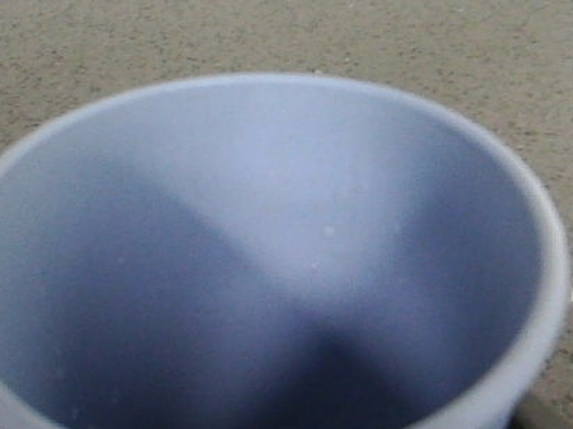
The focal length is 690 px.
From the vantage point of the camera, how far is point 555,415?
89 mm

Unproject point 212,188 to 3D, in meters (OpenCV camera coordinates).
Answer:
(-0.013, -0.004, 0.118)

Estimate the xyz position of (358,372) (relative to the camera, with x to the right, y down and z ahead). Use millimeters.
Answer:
(14, 30, 130)

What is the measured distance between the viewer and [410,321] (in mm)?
116

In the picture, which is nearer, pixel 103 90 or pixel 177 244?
pixel 177 244

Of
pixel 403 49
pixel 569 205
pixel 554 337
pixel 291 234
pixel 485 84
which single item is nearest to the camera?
pixel 554 337

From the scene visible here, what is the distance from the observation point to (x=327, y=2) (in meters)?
0.411

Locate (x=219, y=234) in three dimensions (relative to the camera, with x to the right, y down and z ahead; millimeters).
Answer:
(-12, 4, 123)

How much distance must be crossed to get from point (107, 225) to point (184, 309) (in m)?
0.024

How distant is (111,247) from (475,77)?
27.7 centimetres

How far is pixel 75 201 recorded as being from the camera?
104 millimetres

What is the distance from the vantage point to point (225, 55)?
370 millimetres

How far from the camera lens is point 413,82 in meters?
0.348

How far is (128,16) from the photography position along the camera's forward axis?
1.322 feet

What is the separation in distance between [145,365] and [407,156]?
0.197 feet

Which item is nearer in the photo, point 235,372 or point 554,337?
point 554,337

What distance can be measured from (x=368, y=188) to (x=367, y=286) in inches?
0.74

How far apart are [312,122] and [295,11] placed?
1.010 feet

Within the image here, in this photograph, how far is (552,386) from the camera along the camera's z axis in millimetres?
217

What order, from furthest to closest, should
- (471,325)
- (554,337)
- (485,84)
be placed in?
(485,84)
(471,325)
(554,337)

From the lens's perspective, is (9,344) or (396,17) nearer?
(9,344)

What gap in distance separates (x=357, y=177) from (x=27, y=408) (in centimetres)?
6.6

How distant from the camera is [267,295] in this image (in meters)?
0.129
